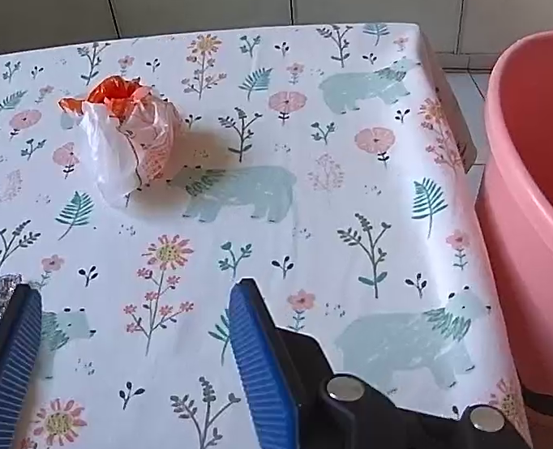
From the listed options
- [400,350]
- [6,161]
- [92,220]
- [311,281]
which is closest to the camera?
[400,350]

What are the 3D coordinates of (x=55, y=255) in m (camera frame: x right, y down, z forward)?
(-0.107, 0.017, 0.228)

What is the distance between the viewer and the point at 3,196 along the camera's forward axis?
253mm

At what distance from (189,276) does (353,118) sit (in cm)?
13.6

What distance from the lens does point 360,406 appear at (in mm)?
82

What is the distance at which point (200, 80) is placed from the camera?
31.5cm

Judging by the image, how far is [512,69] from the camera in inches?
9.96

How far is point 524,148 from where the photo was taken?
0.301 meters

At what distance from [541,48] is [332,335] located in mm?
218

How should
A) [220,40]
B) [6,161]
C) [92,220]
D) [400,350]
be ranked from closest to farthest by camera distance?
[400,350] → [92,220] → [6,161] → [220,40]

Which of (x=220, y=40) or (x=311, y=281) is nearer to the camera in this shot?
(x=311, y=281)

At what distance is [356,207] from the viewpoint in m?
0.245

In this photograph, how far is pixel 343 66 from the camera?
12.44 inches

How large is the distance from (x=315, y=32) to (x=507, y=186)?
18.1cm

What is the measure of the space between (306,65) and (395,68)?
0.194ft

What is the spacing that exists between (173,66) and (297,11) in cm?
79.1

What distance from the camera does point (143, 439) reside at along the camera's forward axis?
170mm

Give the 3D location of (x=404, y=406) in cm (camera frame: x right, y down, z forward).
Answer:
(5.2, 6.8, 17.8)

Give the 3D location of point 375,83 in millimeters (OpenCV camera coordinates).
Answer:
(65, -85, 303)

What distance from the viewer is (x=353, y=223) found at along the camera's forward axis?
23.9cm

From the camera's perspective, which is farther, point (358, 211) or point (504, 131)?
point (358, 211)

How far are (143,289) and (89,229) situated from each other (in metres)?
0.049

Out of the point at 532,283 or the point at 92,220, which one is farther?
the point at 92,220
